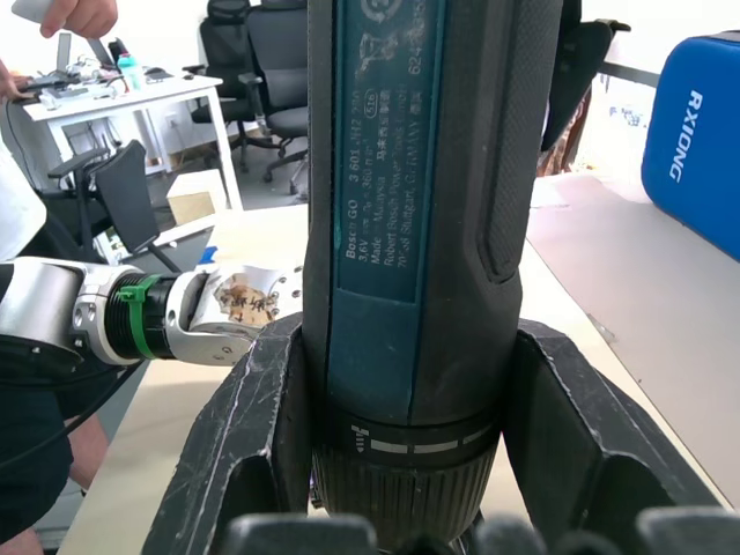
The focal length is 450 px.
Prompt: Check whether the distance from the camera to the point at 426,516 exceeds 0.1 metres.
Response: No

Prompt: Camera-to-point at 568,422 range?
Response: The point at 568,422 sits about 0.063 metres away.

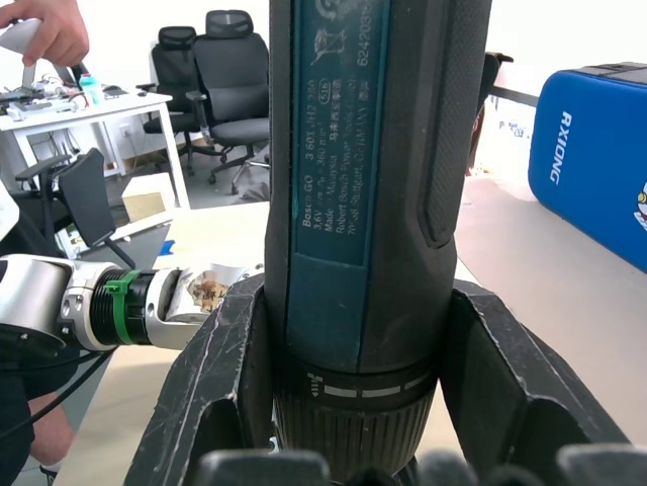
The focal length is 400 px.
Prompt: Check whether the distance from the camera to the point at 524,355 exceeds 0.1 metres.
Response: No

Prompt: Camera-to-point at 101,296 range?
Response: The point at 101,296 sits about 0.276 metres away.

